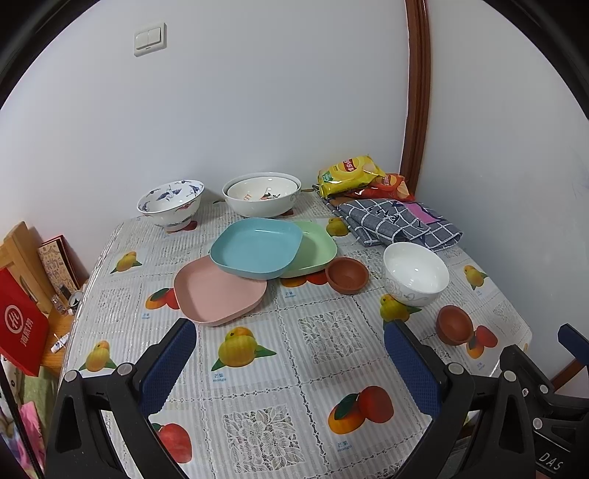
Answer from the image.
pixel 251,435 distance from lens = 19.3 cm
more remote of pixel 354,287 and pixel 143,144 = pixel 143,144
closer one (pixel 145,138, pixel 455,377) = pixel 455,377
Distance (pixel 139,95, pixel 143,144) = 14.8 cm
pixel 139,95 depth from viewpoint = 37.8 cm
